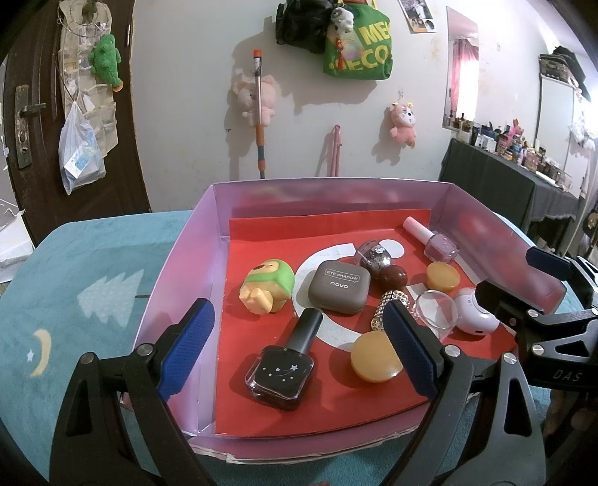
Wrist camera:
Estimate how far from the lens pixel (316, 279) is.
[A] 22.2 in [B] 7.4 in [C] 15.4 in [D] 10.7 in
[B]
Estimate how far from the lens pixel (341, 112) is.
[A] 39.8 in [B] 87.3 in [C] 18.1 in
[A]
Estimate how far from the lens pixel (251, 252) is.
[A] 18.5 in [B] 9.4 in [C] 13.2 in
[B]
